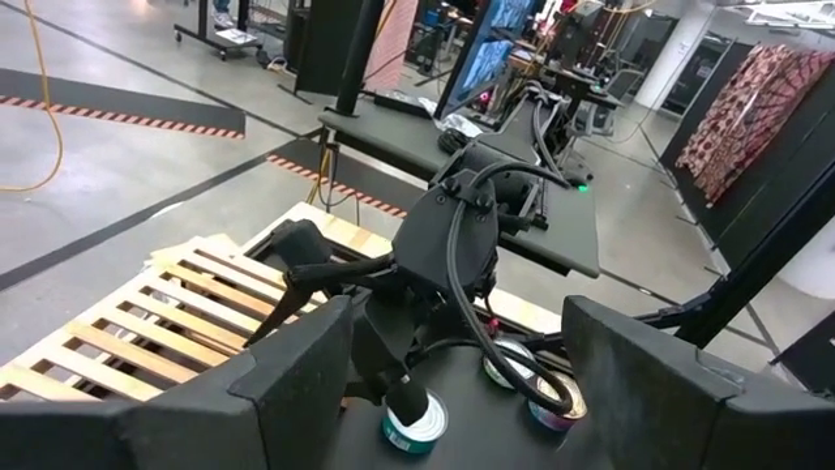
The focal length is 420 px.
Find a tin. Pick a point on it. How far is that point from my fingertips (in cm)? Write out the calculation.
Where the fingertips would meet: pixel (460, 313), depth ≈ 11.0 cm
Tin: pixel (415, 438), depth ≈ 54.4 cm
Ahead = object depth − fingertip depth = 54.4 − 11.0 = 43.4 cm
Right of the fingertips ≈ -1.7 cm
Down from the fingertips ≈ 23.7 cm
Straight-line distance = √(ahead² + right² + down²) = √(43.4² + (-1.7)² + 23.7²) = 49.5 cm
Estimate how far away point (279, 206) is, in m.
2.36
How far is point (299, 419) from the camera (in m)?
0.07
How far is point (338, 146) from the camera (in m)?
1.15
